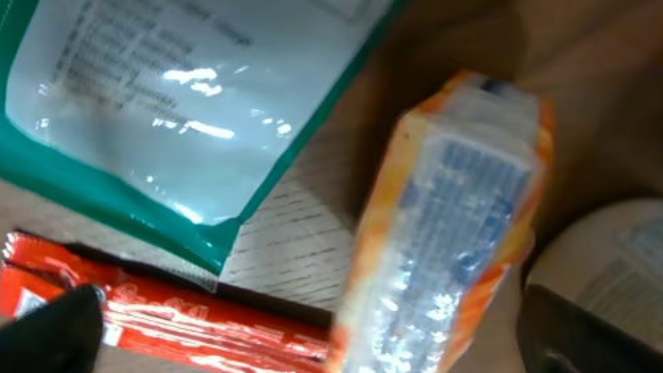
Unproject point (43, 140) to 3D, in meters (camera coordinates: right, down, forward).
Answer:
(-0.069, -0.011, 0.097)

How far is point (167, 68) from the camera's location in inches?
3.63

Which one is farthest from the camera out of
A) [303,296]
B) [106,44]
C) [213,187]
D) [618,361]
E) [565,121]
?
[303,296]

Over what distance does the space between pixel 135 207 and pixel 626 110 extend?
14.7 centimetres

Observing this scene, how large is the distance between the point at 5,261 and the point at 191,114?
0.084 metres

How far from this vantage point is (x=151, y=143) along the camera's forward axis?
102 mm

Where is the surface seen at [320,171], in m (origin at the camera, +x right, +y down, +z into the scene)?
(-0.003, -0.005, 0.130)

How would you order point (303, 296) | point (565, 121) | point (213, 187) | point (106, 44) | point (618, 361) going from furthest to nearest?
1. point (303, 296)
2. point (565, 121)
3. point (213, 187)
4. point (106, 44)
5. point (618, 361)

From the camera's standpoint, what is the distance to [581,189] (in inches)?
5.85

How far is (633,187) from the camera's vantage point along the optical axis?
152 mm

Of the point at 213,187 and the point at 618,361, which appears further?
the point at 213,187

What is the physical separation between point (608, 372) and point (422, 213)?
0.043m

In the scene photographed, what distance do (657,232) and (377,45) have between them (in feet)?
0.344

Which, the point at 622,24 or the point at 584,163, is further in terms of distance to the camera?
the point at 584,163

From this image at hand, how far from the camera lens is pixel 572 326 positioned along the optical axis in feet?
0.251

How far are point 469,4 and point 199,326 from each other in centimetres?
12.9

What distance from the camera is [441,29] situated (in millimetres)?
113

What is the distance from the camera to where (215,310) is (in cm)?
14.5

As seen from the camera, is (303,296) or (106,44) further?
(303,296)

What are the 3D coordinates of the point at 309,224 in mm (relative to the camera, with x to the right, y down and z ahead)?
(-7, 12, 139)

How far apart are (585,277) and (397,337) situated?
0.235 ft

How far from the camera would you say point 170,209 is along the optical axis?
114mm

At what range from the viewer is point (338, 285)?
0.154m
